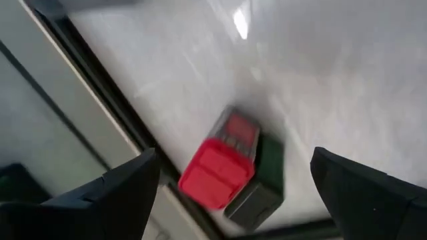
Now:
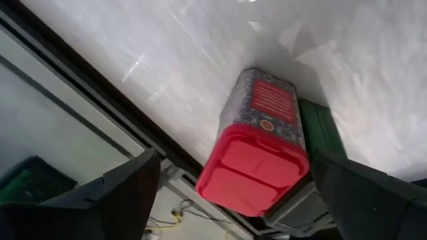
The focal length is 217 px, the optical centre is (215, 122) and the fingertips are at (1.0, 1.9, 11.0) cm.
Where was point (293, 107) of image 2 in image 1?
[253, 136]
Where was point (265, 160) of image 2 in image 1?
[226, 164]
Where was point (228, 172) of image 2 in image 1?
[201, 170]
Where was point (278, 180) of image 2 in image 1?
[233, 180]
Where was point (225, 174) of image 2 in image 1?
[199, 171]
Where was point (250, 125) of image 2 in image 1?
[220, 139]
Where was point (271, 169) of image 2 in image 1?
[229, 171]
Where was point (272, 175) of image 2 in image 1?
[229, 176]
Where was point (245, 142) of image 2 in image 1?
[215, 150]
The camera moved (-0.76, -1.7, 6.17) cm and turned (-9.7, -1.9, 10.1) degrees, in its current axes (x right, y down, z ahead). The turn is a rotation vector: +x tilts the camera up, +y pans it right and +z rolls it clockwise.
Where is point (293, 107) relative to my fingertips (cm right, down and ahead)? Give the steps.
In image 1: (253, 136)
Lens distortion: small
With the camera's turn undone = (253, 136) rotated by (9.7, 1.9, -10.1) degrees = (259, 92)
Disparity in x = 259 − 293 = -34 px
Pixels from centre = 259 − 215 = 44 px
Depth = (focal length × move right − pixels from centre × move ahead) / disparity = (217 × (-0.76) − 44 × 6.17) / (-34) = (-164.92 − 271.48) / (-34) = -436.4 / (-34) = 12.8 cm
Right of the camera = (x − centre x) × depth / focal length = (293 − 215) × 12.8 / 217 = 4.6 cm
Down from the camera = (y − centre y) × depth / focal length = (107 − 122) × 12.8 / 217 = -0.9 cm
From the fingertips = (right, down, depth) − fingertips = (4.6, -0.9, 12.8) − (1.0, 1.9, 11.0) = (3.6, -2.8, 1.8) cm
If I closed now, would that point be between the fingertips? no
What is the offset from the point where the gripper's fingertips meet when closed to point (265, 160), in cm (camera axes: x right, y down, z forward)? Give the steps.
In image 1: (226, 164)
Lens distortion: small
With the camera's turn undone = (226, 164) rotated by (9.7, 1.9, -10.1) degrees = (237, 124)
Disparity in y = 124 − 160 = -36 px
Pixels from centre = 124 − 122 = 2 px
Depth = (focal length × move down − pixels from centre × move ahead) / disparity = (217 × (-1.7) − 2 × 6.17) / (-36) = (-368.9 − 12.34) / (-36) = -381.24 / (-36) = 10.6 cm
Right of the camera = (x − centre x) × depth / focal length = (265 − 215) × 10.6 / 217 = 2.4 cm
Down from the camera = (y − centre y) × depth / focal length = (160 − 122) × 10.6 / 217 = 1.9 cm
From the fingertips = (right, down, depth) − fingertips = (2.4, 1.9, 10.6) − (1.0, 1.9, 11.0) = (1.4, 0.0, -0.4) cm
If I closed now, would that point be between the fingertips? yes
